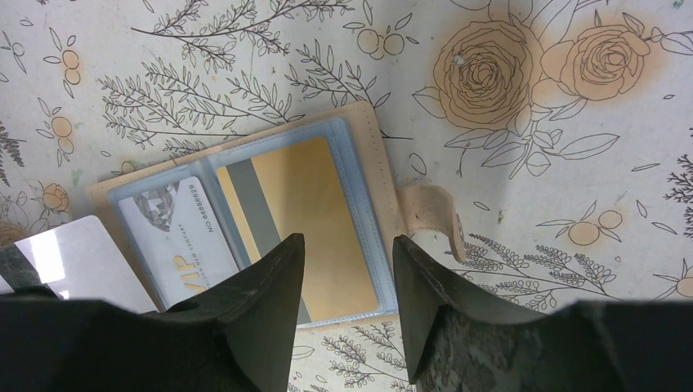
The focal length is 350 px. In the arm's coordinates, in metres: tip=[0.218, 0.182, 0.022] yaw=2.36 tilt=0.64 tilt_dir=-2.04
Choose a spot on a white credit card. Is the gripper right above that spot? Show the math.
White credit card: at (172, 222)
Where the gripper would land: (353, 235)
Offset right in the image ≈ -0.092 m
Offset up in the image ≈ 0.000 m
Image right, in the arm's axes = (cos(yaw), sin(yaw)) = (cos(2.36), sin(2.36)) = (-0.710, 0.704)
Image up, in the arm's axes = (-sin(yaw), cos(yaw)) = (-0.704, -0.710)
Move = offset right · image right + offset up · image up = -0.092 · (-0.710, 0.704) + 0.000 · (-0.704, -0.710) = (0.065, -0.065) m
Target = tip + move = (0.218, 0.182) + (0.065, -0.065) = (0.283, 0.117) m
Distance to move = √(0.065² + (-0.065)²) = 0.092 m
Lined up (within 0.02 m)? 0.092 ≥ 0.02, so no
